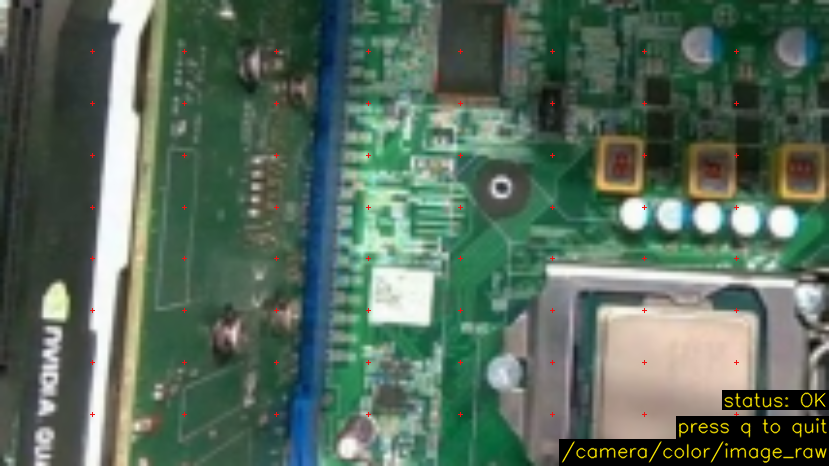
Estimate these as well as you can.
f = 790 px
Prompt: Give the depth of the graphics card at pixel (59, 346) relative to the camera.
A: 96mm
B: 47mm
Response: A

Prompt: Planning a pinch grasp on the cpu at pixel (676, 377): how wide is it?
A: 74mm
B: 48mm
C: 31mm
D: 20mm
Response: C

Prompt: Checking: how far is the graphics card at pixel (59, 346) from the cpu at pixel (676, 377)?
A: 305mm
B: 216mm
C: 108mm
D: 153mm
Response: C

